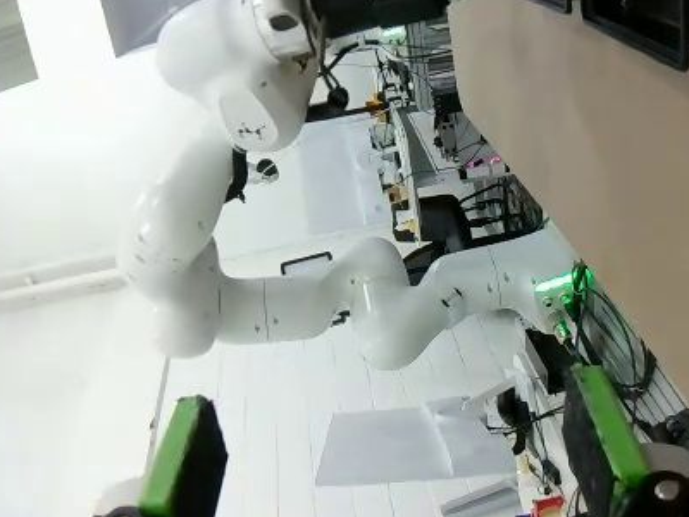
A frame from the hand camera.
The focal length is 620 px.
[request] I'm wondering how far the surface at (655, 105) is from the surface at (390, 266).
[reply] 72 cm.
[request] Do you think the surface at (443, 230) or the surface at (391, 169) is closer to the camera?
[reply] The surface at (391, 169).
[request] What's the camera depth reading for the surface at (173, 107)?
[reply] 443 cm.
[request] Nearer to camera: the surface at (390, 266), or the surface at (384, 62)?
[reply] The surface at (390, 266).
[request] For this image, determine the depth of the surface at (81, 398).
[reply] 379 cm.
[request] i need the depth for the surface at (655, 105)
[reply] 37 cm.
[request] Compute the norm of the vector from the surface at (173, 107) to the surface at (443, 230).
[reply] 228 cm.
